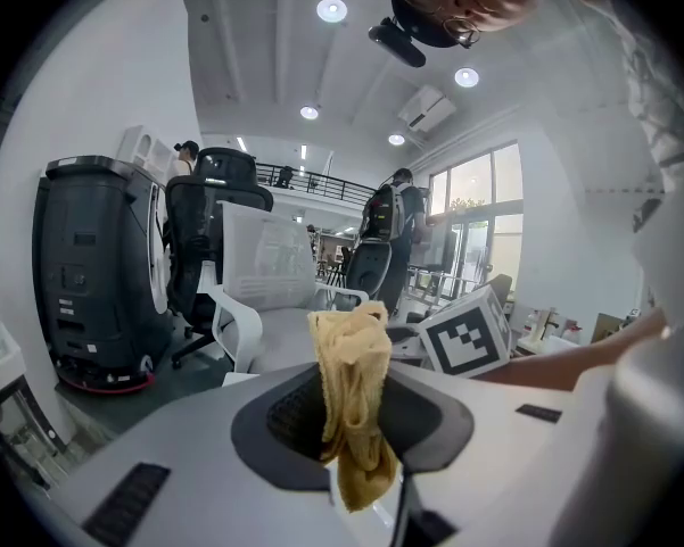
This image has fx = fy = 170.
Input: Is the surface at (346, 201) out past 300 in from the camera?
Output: No
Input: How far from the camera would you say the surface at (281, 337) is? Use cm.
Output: 52.8 cm from the camera.
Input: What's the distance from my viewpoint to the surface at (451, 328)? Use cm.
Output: Approximately 12.9 cm.
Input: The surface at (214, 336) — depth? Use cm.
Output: Depth: 52.0 cm.
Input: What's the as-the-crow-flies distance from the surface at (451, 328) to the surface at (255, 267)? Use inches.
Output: Estimated: 26.4 in.
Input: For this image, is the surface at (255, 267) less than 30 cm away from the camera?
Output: No
